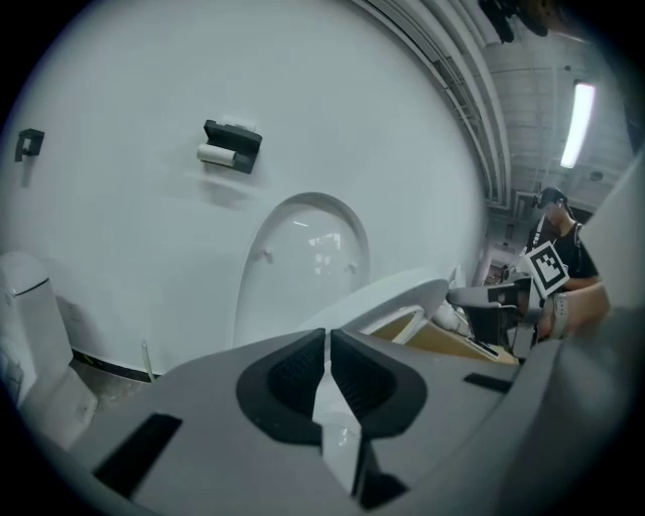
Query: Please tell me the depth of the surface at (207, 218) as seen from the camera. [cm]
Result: Approximately 40.3 cm.
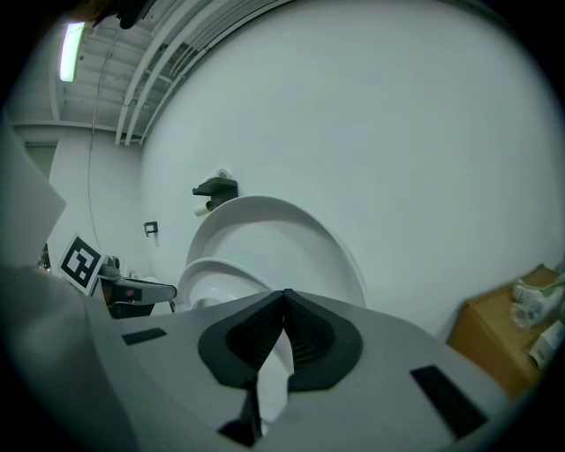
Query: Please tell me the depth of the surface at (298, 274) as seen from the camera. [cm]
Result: Approximately 17.4 cm.
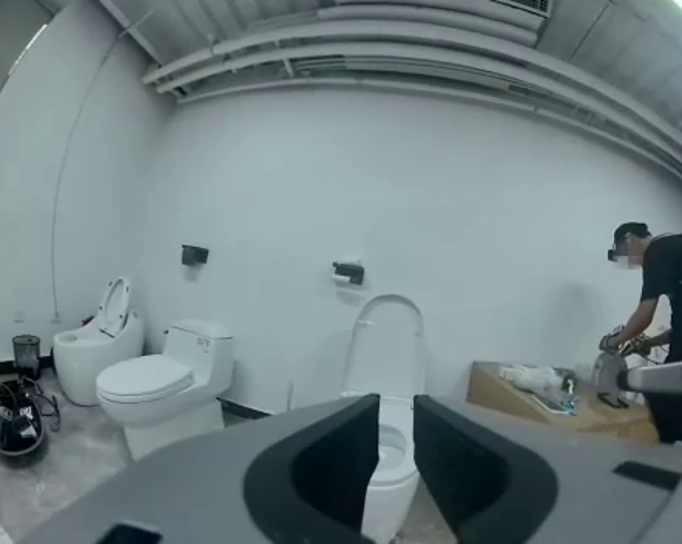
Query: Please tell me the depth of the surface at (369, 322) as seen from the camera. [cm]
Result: Approximately 111.3 cm.
